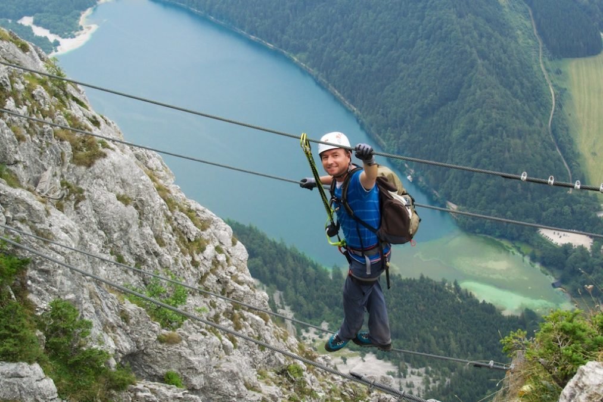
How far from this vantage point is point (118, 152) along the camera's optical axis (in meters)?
13.9

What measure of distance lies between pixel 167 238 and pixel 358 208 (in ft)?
28.8

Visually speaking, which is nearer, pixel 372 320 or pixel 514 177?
pixel 514 177

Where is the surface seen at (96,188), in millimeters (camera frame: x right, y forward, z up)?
(-4050, 12797, 247)

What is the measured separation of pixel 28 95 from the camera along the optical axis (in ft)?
41.9

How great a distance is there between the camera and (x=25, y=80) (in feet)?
42.6

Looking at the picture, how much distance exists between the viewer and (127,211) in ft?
43.7

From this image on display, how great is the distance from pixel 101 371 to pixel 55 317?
43.6 inches

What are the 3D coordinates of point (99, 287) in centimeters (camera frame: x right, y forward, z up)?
(-336, 1080, -144)

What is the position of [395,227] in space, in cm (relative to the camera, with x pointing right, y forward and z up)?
(95, 650, -27)

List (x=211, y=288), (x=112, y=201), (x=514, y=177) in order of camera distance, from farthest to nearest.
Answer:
(x=211, y=288)
(x=112, y=201)
(x=514, y=177)

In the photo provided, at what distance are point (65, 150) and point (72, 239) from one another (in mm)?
2630

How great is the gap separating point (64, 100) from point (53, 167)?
138 inches

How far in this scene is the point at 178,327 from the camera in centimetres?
1234

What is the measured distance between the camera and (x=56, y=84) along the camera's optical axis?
14.7 m

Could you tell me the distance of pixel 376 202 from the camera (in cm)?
655

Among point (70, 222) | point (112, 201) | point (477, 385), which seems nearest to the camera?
point (70, 222)

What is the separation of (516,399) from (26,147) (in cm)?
883

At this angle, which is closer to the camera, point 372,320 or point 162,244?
point 372,320

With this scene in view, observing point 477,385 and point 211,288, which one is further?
point 477,385

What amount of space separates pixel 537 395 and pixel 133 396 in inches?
230

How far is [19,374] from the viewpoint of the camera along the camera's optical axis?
806 cm

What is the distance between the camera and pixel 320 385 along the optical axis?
50.1ft
